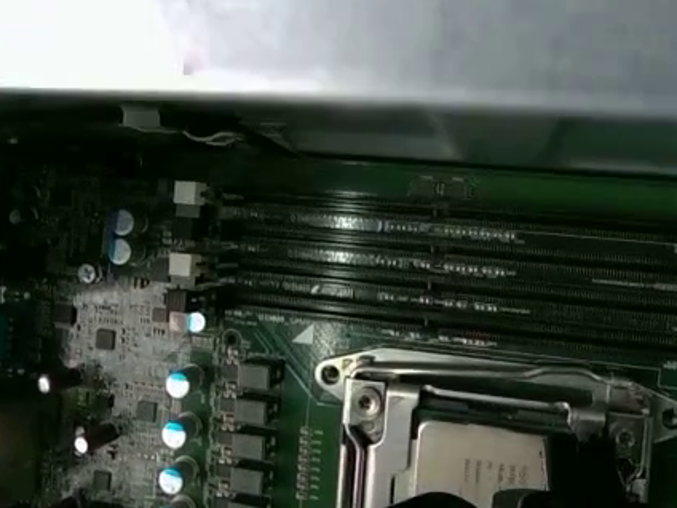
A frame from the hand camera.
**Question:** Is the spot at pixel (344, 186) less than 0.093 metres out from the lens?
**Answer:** nope

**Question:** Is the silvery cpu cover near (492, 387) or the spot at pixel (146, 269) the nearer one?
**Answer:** silvery cpu cover near (492, 387)

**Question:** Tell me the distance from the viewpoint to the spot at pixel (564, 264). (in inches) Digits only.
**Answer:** 7

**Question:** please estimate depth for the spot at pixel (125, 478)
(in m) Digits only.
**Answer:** 0.21

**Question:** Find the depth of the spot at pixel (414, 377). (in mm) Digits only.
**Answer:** 179

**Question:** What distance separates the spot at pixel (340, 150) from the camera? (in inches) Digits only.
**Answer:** 7

